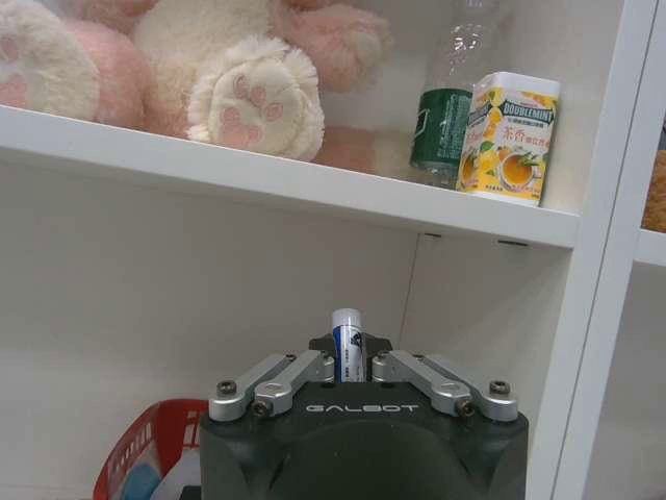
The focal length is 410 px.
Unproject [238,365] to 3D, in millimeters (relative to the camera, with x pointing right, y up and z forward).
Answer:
(-96, -120, 439)

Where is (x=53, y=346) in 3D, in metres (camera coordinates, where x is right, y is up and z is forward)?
(-0.280, -0.095, 0.414)

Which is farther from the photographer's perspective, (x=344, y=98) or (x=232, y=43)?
(x=344, y=98)

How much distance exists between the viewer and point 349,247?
17.46 inches

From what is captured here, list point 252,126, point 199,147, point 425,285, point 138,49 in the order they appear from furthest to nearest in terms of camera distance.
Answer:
1. point 425,285
2. point 138,49
3. point 252,126
4. point 199,147

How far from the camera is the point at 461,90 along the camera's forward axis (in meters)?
0.293

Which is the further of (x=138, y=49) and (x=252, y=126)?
(x=138, y=49)

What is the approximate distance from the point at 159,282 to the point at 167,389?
11.4 cm

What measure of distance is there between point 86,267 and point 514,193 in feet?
1.302

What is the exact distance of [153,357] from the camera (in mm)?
427

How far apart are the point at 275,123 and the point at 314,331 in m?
0.285

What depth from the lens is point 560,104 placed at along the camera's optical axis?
0.245 m

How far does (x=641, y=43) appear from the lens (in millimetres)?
212

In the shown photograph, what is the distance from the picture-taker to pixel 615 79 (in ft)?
0.696

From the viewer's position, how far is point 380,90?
42.8 cm

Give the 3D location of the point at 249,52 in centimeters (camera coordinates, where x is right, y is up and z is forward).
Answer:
(-3.9, 9.9, 20.1)

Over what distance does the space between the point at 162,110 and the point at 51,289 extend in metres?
0.254

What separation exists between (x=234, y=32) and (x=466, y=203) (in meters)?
0.199

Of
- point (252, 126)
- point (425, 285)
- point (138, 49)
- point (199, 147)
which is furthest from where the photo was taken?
point (425, 285)

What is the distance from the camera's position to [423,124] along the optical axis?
31.0cm

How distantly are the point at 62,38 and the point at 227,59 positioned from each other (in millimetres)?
86

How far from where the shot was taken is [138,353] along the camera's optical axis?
1.395ft

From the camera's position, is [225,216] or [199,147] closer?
[199,147]
